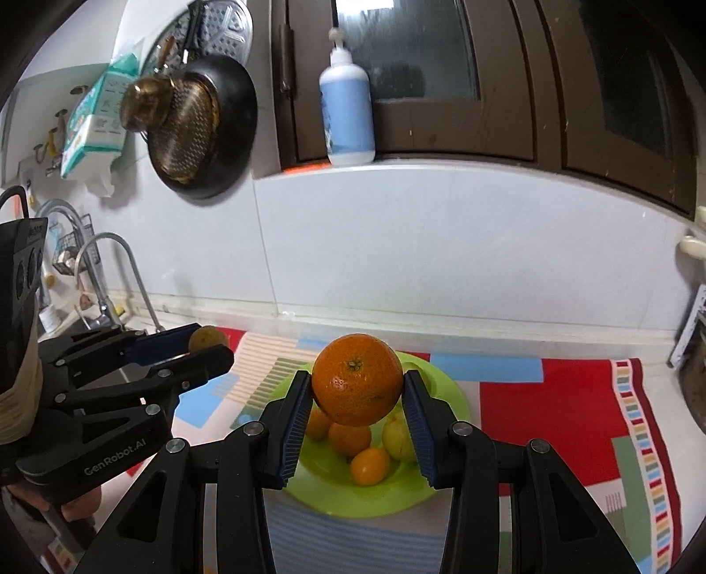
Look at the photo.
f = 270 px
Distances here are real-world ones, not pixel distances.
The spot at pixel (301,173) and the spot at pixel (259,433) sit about 30 centimeters from each other.
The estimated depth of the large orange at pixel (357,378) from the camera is 10 centimeters.
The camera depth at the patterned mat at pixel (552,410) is 24 centimeters.
